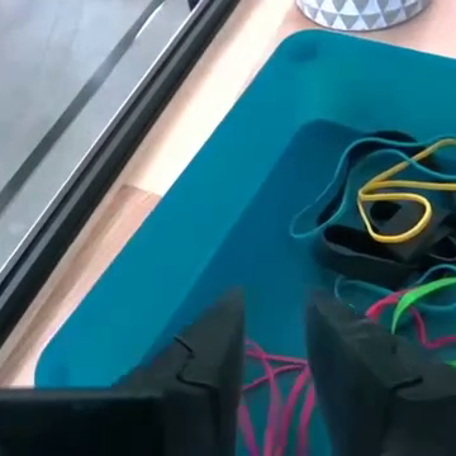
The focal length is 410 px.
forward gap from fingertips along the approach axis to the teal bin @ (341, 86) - 194 millimetres
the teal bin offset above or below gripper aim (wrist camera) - 53 millimetres up
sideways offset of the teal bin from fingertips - 59 millimetres right
